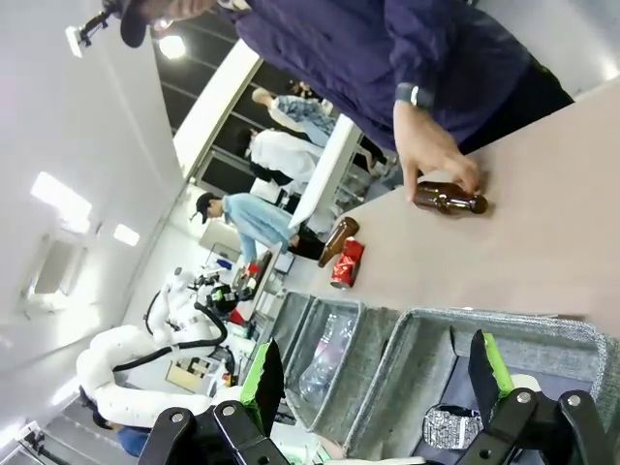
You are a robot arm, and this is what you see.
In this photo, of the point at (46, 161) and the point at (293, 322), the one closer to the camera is the point at (293, 322).
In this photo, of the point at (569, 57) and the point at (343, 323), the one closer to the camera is the point at (343, 323).
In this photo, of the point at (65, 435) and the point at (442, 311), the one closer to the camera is the point at (442, 311).
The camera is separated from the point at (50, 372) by 3.01 m.
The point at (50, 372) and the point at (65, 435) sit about 0.88 m from each other.
